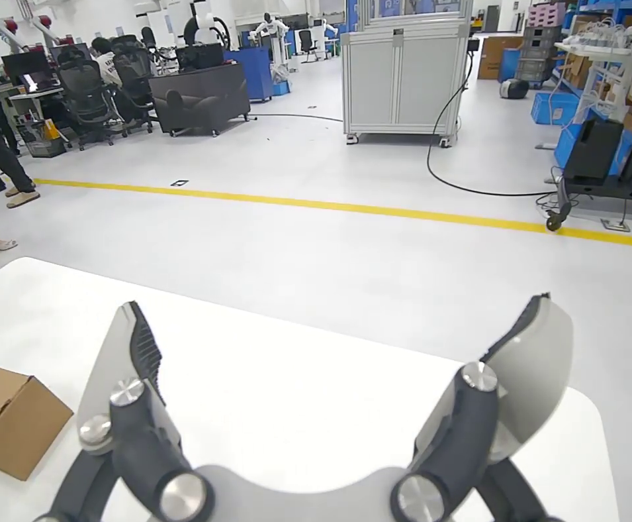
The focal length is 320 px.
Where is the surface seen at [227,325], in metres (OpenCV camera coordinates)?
(-0.127, 0.092, 0.444)

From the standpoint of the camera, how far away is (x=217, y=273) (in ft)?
5.067

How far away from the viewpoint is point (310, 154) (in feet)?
9.189

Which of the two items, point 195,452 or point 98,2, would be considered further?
point 98,2

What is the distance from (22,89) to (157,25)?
68.34 inches

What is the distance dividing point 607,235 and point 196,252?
2.145 m

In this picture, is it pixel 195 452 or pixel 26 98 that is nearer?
pixel 195 452

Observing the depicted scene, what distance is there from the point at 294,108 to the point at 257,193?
2.549 meters

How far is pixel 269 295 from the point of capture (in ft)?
4.547

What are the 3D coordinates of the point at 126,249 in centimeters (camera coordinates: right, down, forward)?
(-109.1, -6.6, 179.9)

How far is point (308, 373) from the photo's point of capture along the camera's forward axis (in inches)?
14.54

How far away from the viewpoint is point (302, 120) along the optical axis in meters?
3.745

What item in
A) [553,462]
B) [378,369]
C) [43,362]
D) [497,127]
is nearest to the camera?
[553,462]

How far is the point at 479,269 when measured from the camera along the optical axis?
1.402 m

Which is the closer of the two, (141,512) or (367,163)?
(141,512)

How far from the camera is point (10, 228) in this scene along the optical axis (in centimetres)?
219.6

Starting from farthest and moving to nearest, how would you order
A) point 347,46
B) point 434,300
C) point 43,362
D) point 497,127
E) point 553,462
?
point 497,127 → point 347,46 → point 434,300 → point 43,362 → point 553,462

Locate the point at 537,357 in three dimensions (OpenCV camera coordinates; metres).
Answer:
(0.056, 0.024, 0.077)

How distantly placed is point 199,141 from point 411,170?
229.8 centimetres

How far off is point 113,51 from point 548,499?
4.956 m

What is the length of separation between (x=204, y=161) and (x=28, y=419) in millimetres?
2896

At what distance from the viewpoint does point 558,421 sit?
0.961ft

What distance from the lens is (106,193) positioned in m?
2.509
